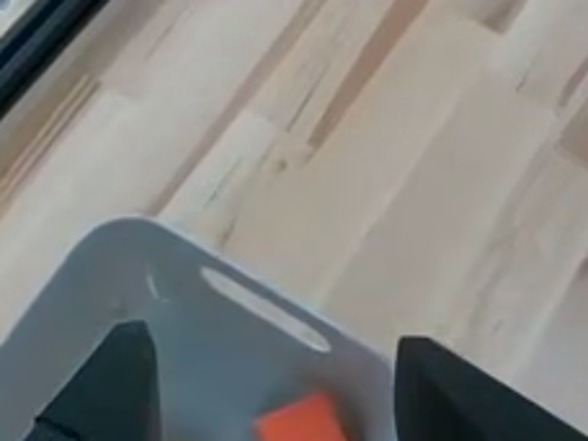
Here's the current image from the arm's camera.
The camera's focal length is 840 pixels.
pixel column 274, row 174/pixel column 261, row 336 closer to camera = Pixel column 261, row 336.
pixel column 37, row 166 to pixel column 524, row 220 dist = 23.9 centimeters.
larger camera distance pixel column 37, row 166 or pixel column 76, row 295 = Pixel column 37, row 166.
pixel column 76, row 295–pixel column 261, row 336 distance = 8.0 centimeters.
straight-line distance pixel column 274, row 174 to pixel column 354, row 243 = 5.3 centimeters.
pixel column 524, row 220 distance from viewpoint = 40.8 centimeters.
